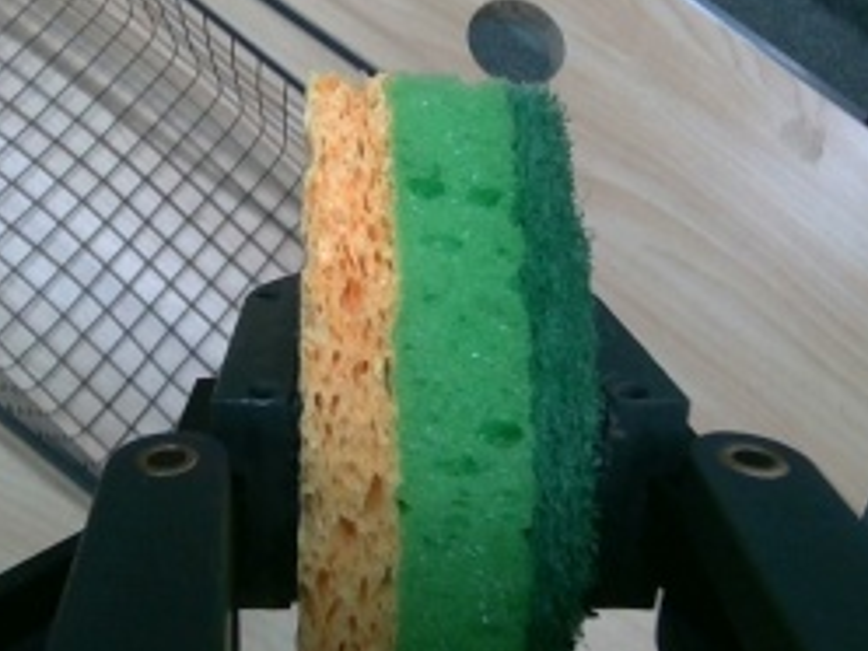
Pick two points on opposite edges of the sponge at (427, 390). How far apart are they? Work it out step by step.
True size ~ 2.9 cm
Endpoints: (301, 389), (595, 393)
Apparent size = sqrt((595 - 301)**2 + (393 - 389)**2) = 294 px
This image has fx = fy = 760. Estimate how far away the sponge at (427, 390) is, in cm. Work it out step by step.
Depth = focal length * true size / apparent size = 760 * 2.9 / 294 = 7.5 cm
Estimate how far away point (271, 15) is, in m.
0.35
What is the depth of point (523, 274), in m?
0.07
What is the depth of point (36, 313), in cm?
29.9
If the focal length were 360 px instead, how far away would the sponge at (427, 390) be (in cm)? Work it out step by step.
Depth = focal length * true size / apparent size = 360 * 2.9 / 294 = 3.6 cm
